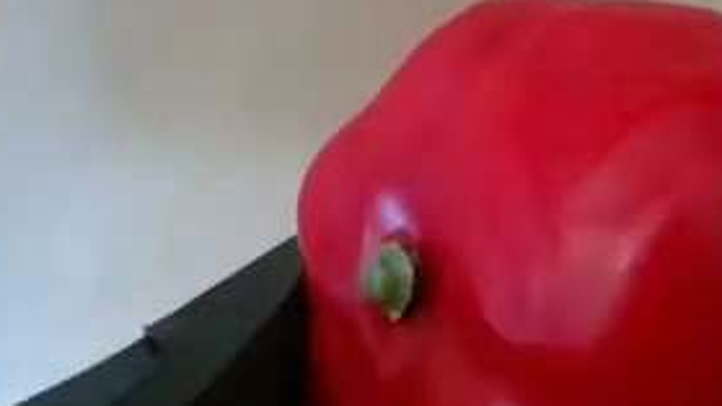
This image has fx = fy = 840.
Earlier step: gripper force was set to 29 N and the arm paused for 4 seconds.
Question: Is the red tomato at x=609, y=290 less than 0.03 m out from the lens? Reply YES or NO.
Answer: NO.

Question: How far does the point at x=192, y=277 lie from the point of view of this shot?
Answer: 0.155 m.

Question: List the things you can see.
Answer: Red pepper-like object, black angular part, pale background

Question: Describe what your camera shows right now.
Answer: A large, shiny, rounded object fills the right side of the view, with a short stub sticking out of it, and it looks like a pepper. A dark, angular part reaches in from the lower left and meets it. The background is a plain, pale surface, and the picture is somewhat blurry.

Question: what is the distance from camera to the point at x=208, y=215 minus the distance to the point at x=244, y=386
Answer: 0.076 m.

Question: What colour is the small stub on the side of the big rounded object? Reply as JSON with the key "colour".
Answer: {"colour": "green"}

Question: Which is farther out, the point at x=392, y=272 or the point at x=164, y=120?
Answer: The point at x=164, y=120.

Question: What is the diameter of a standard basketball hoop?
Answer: A standard basketball hoop is 18 inches, or about 46 cm, in diameter.

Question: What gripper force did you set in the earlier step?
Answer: The gripper force was set to 29 N.

